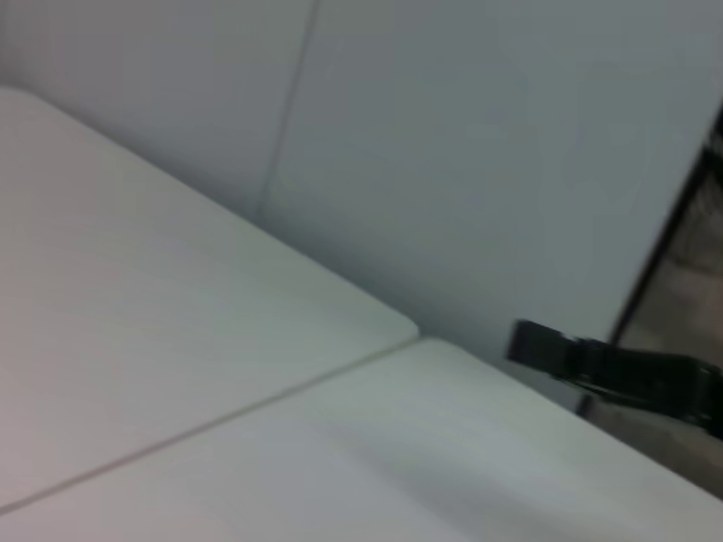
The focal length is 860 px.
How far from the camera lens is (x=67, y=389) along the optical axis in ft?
1.730

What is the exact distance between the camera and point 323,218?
34.99 inches

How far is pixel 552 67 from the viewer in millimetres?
755

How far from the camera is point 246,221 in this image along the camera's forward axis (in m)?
0.935

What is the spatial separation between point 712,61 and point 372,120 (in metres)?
0.307

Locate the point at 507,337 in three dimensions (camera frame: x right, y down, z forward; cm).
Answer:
(14.0, 6.4, 82.2)

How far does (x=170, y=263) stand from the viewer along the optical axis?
73.9cm

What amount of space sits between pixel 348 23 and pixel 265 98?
121 millimetres

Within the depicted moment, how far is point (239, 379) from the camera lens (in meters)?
0.602

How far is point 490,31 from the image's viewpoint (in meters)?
0.772

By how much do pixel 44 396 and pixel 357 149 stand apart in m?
0.433

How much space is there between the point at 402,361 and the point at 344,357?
0.057 m

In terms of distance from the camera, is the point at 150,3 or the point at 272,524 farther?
the point at 150,3

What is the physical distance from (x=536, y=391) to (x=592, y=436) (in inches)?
4.30

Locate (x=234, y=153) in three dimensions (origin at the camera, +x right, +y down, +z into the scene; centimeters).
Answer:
(-13.5, -12.5, 92.6)

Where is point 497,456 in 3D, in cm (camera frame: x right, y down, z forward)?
(9.9, 13.6, 62.6)

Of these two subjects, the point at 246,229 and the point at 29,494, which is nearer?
the point at 29,494

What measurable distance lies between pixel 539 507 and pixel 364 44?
46.5cm

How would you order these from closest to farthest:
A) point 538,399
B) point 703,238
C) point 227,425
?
1. point 227,425
2. point 538,399
3. point 703,238

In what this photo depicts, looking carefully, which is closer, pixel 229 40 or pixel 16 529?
pixel 16 529

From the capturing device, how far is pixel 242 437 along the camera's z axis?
1.775 feet

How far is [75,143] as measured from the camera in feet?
3.077

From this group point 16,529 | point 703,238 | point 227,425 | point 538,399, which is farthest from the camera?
point 703,238
